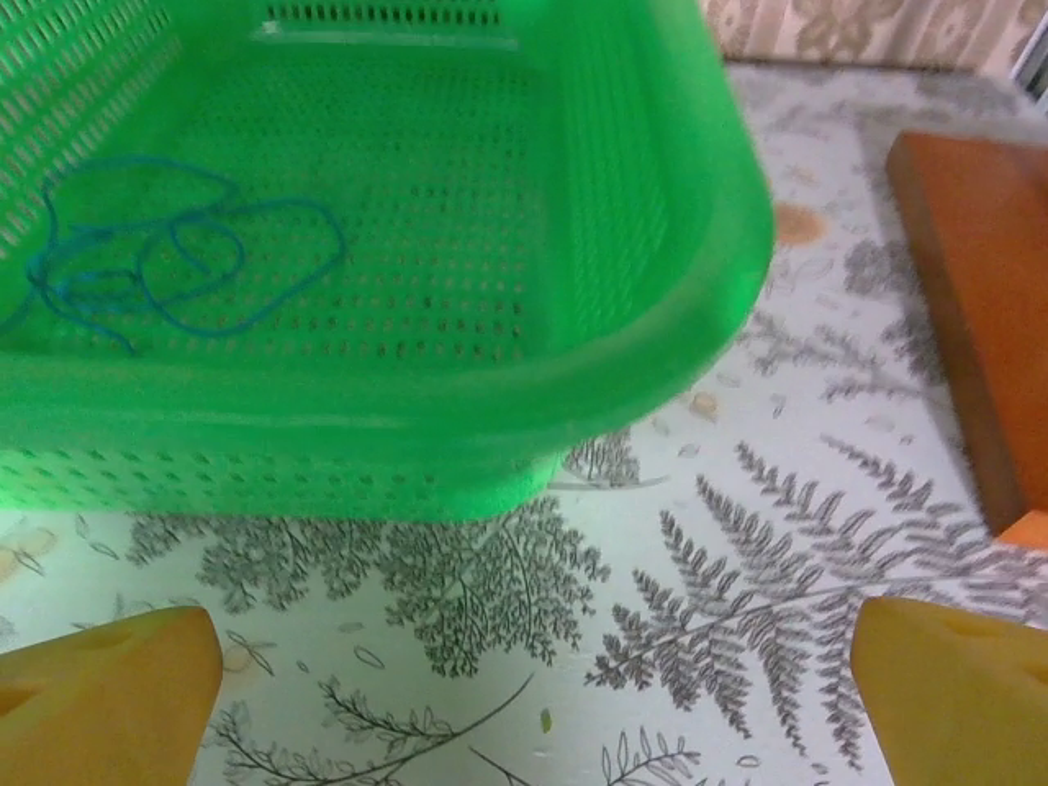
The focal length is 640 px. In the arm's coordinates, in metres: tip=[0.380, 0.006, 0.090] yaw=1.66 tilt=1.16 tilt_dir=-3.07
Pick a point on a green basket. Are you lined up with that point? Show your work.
Green basket: at (655, 328)
Going straight down, the gripper lands at: (527, 754)
Offset right in the image ≈ 0.020 m
Offset up in the image ≈ 0.040 m
Image right, in the arm's axes = (cos(yaw), sin(yaw)) = (cos(1.66), sin(1.66)) = (-0.089, 0.996)
Image up, in the arm's axes = (-sin(yaw), cos(yaw)) = (-0.996, -0.089)
Move = offset right · image right + offset up · image up = 0.020 · (-0.089, 0.996) + 0.040 · (-0.996, -0.089) = (-0.042, 0.016) m
Target = tip + move = (0.380, 0.006) + (-0.042, 0.016) = (0.338, 0.022) m
Distance to move = √((-0.042)² + 0.016²) = 0.045 m
Lined up (within 0.02 m)? 0.045 ≥ 0.02, so no
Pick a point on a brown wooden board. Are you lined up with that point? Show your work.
Brown wooden board: at (983, 295)
Going straight down, the gripper lands at: (527, 754)
Offset right in the image ≈ 0.169 m
Offset up in the image ≈ 0.142 m
Image right, in the arm's axes = (cos(yaw), sin(yaw)) = (cos(1.66), sin(1.66)) = (-0.089, 0.996)
Image up, in the arm's axes = (-sin(yaw), cos(yaw)) = (-0.996, -0.089)
Move = offset right · image right + offset up · image up = 0.169 · (-0.089, 0.996) + 0.142 · (-0.996, -0.089) = (-0.156, 0.156) m
Target = tip + move = (0.380, 0.006) + (-0.156, 0.156) = (0.224, 0.162) m
Distance to move = √((-0.156)² + 0.156²) = 0.221 m
Lined up (within 0.02 m)? 0.221 ≥ 0.02, so no
